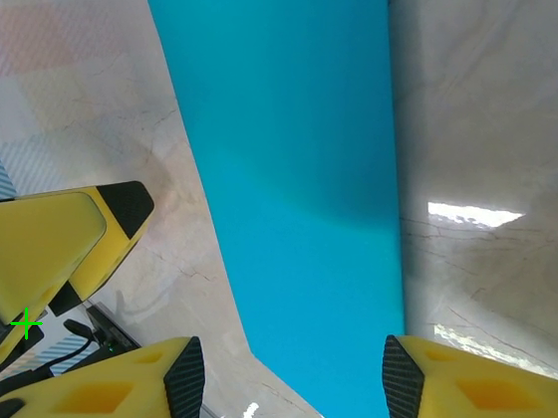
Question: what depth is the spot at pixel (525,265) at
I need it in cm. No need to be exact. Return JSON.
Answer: {"answer_cm": 8}

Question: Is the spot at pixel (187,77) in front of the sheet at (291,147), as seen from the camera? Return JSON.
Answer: {"answer": false}

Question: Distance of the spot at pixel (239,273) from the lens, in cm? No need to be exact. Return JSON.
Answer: {"answer_cm": 18}

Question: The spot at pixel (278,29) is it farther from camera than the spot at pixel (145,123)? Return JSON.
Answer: {"answer": false}

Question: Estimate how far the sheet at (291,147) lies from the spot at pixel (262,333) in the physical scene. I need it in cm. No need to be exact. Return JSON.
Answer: {"answer_cm": 10}

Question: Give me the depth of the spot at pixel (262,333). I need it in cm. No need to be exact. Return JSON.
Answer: {"answer_cm": 19}

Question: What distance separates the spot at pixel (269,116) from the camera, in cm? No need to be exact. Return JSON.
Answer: {"answer_cm": 12}

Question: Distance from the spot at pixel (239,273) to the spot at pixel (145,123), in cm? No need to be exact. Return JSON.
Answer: {"answer_cm": 8}

